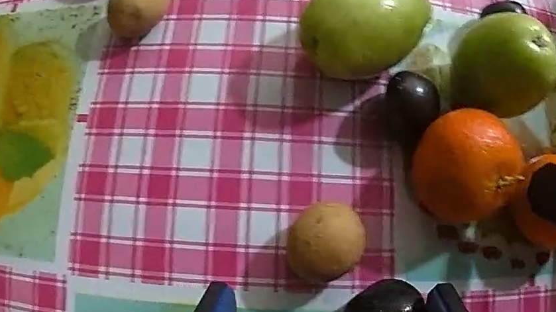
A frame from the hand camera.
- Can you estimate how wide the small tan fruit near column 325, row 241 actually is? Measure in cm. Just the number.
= 2.4
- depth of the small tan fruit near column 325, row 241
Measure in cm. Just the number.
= 12.2
